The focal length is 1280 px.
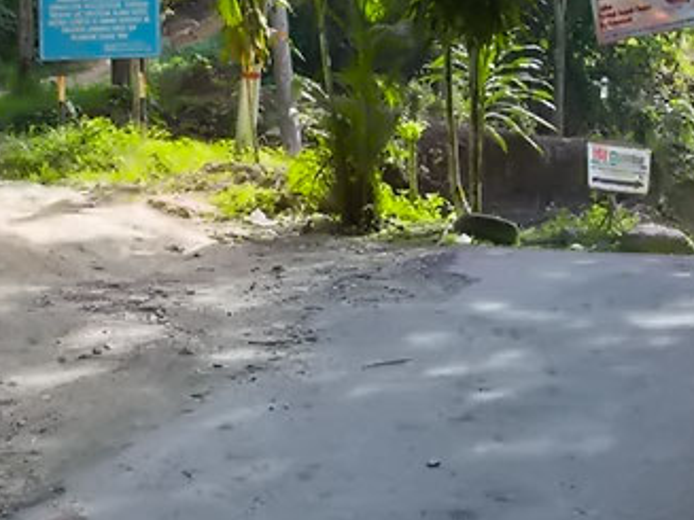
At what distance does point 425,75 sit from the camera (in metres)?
13.8

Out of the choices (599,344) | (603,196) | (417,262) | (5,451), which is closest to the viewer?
(5,451)

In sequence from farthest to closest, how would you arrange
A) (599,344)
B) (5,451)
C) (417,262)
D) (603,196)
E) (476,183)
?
1. (603,196)
2. (476,183)
3. (417,262)
4. (599,344)
5. (5,451)

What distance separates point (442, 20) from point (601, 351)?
5381 millimetres

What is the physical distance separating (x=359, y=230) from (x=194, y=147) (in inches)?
171

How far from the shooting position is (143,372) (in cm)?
609

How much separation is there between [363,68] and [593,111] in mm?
20284

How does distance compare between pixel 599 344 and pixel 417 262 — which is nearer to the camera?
pixel 599 344

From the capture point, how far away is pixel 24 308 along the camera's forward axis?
7109 mm

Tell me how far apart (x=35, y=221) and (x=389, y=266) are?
262 cm

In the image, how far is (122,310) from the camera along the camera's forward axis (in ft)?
23.6

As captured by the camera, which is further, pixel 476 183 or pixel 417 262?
pixel 476 183

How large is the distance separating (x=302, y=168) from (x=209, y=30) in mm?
19537

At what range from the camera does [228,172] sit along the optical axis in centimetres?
1298

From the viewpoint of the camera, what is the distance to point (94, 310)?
7.15 m

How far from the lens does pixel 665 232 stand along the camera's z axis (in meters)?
13.3

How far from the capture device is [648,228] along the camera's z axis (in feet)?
44.2

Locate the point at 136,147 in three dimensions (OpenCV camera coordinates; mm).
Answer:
(-2192, -1177, 13286)

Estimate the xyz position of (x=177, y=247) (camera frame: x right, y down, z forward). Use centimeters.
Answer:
(-121, -10, 913)

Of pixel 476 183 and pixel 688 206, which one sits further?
pixel 688 206

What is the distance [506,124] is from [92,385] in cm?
748

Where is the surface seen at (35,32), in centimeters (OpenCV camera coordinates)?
(-600, -436, 2429)

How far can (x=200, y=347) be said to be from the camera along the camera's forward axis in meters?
6.56
